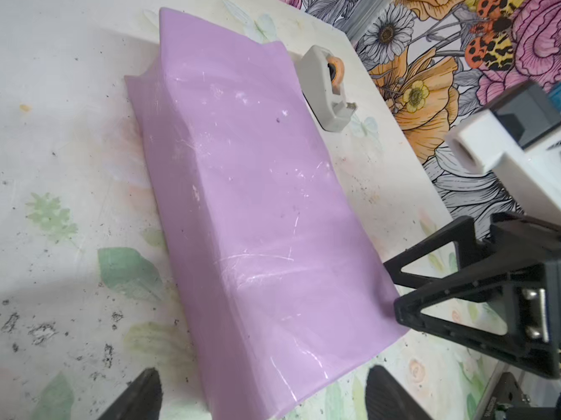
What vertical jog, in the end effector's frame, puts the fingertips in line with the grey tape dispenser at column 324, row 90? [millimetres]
64 mm up
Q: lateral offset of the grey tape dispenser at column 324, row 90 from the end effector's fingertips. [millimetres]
94 mm right
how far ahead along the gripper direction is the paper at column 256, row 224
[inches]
~3.7 in
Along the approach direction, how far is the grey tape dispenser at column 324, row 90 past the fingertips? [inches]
~15.8 in
